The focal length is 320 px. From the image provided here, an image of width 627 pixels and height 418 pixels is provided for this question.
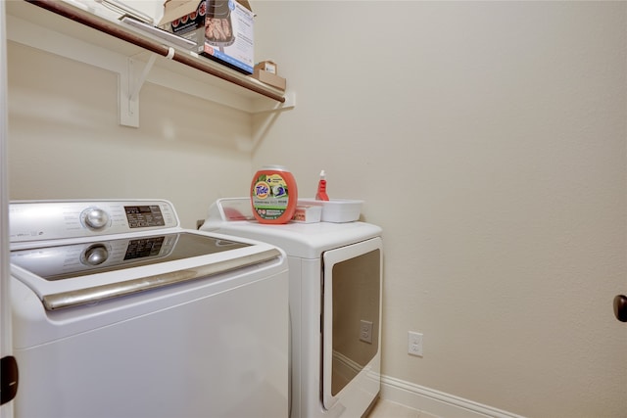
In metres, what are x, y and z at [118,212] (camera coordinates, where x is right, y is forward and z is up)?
(-0.68, 1.12, -0.01)

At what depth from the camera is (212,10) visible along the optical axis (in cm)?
140

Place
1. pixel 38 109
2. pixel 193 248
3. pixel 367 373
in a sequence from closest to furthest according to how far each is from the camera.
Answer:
pixel 193 248
pixel 38 109
pixel 367 373

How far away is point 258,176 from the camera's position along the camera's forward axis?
1451 mm

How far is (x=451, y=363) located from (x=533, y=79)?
4.37 feet

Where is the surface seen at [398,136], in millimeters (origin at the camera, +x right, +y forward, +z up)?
(439, 1653, 376)

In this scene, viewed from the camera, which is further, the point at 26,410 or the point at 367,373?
the point at 367,373

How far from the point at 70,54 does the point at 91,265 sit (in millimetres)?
1018

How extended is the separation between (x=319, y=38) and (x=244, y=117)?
0.69m

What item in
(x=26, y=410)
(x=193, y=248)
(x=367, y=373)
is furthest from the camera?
(x=367, y=373)

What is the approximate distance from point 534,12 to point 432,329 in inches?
58.3

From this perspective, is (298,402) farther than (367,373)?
No

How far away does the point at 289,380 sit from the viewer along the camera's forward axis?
114 centimetres

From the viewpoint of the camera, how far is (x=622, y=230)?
1206 millimetres

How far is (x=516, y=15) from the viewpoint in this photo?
137 cm

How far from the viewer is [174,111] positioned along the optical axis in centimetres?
169

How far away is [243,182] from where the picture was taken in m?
2.15

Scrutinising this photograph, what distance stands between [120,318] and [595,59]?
177cm

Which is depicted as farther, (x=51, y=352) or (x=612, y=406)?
(x=612, y=406)

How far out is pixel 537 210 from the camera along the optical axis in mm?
1346

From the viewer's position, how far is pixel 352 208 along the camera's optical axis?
5.19 ft

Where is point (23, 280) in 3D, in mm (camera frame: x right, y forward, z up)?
(-521, 572, -128)

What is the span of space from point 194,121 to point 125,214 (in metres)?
0.84
